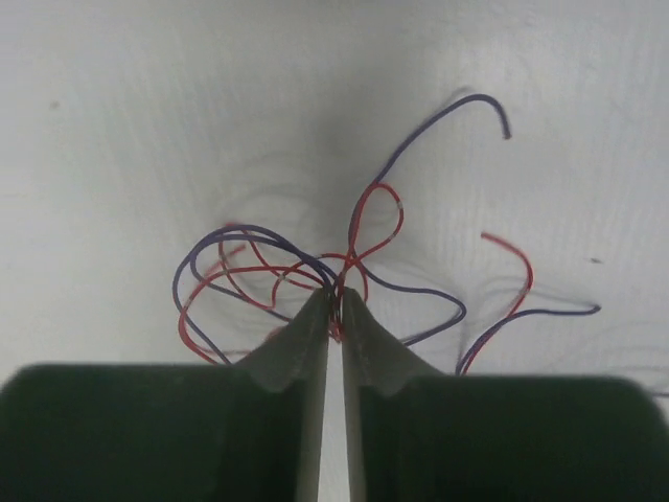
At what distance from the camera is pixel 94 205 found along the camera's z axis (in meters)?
0.167

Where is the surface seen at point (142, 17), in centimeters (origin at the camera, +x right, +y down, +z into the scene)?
(-6.4, -7.9, 13.4)

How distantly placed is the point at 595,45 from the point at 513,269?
8.0 centimetres

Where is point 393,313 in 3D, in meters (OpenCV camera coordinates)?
(0.025, 0.024, 0.176)

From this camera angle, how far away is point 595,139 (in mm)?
137

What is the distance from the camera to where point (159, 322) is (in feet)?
0.629

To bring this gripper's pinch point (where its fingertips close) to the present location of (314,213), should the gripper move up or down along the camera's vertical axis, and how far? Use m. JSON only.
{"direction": "up", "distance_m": 0.034}

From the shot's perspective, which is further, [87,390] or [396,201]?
[396,201]

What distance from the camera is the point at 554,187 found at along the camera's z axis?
0.145 m

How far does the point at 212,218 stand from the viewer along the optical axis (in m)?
0.164

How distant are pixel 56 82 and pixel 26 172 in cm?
4.1

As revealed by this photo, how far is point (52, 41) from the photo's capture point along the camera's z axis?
0.460ft

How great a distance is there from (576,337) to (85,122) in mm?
215

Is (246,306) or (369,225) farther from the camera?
(246,306)

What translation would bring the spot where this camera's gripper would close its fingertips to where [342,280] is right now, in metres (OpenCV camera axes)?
(0.004, -0.007, 0.021)

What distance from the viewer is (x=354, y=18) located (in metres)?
0.128

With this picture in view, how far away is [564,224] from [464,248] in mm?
37

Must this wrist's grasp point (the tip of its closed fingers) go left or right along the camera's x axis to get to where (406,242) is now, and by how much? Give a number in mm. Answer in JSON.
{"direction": "right", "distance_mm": 29}

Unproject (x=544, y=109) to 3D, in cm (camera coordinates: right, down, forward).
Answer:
(6.9, -4.9, 13.4)

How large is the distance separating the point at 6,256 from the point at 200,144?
112 mm

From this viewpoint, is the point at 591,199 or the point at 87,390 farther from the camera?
the point at 591,199

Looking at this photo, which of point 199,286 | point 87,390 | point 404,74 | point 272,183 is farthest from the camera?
point 199,286

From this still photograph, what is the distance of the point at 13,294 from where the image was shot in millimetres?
193

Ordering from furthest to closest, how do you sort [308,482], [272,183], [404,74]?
[272,183] > [404,74] > [308,482]

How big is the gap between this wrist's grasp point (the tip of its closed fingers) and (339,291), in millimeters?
17

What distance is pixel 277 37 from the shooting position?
0.132m

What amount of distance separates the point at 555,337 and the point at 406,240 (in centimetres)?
8.0
